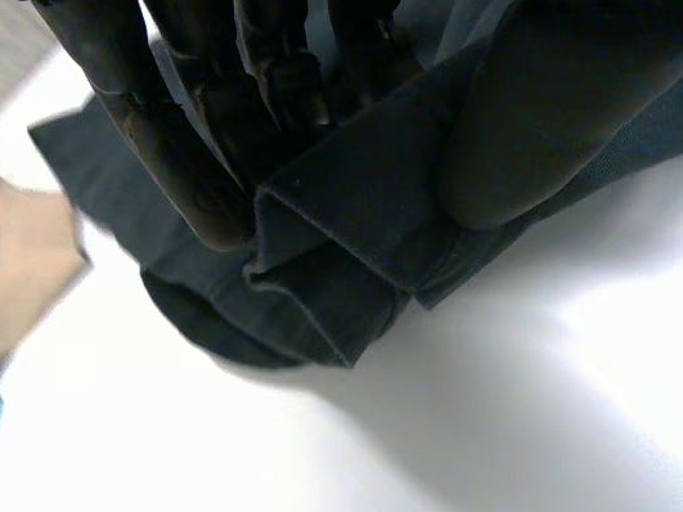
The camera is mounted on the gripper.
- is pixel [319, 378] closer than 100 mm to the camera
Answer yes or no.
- No.
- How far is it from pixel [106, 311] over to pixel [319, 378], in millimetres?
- 160 mm.
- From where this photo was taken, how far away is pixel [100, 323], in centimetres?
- 31 cm.
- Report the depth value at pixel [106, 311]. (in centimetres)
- 31 cm.
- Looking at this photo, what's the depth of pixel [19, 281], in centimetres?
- 34 cm.
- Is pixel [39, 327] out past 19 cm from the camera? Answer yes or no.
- Yes.
